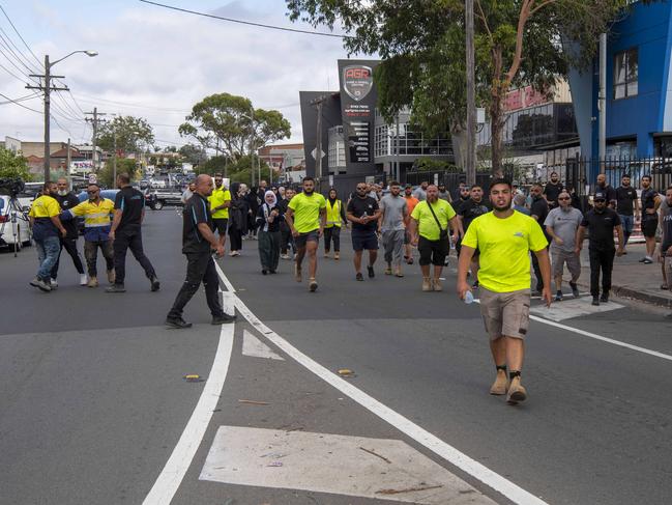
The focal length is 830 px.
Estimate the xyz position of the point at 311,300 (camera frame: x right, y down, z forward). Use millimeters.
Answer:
(-379, 727, 12734)

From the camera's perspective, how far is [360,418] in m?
6.25

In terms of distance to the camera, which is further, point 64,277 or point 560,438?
point 64,277

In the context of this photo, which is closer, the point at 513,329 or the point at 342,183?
the point at 513,329

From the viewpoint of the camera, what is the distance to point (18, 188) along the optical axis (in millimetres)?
25906

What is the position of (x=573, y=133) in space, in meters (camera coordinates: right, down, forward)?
(11.31, -5.68, 39.81)

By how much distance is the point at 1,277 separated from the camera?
16172 millimetres

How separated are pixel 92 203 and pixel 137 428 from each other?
28.6 feet

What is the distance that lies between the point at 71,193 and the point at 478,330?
8.25m

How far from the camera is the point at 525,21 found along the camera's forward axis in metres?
26.7

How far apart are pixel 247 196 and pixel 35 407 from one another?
628 inches

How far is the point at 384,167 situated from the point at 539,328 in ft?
179

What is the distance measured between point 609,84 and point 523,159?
1317 centimetres

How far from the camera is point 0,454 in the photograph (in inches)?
215

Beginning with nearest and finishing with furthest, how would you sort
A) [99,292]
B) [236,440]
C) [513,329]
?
[236,440] < [513,329] < [99,292]

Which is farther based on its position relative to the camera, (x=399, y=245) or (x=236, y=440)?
(x=399, y=245)

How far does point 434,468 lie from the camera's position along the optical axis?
514 centimetres

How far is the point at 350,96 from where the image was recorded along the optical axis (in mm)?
63312

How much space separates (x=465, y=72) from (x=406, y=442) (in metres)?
23.2

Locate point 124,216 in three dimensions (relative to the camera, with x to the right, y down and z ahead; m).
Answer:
(-3.41, -0.59, 13.48)

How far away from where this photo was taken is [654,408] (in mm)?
6676

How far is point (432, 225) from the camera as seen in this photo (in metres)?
14.1

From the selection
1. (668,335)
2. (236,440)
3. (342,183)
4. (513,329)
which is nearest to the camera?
(236,440)
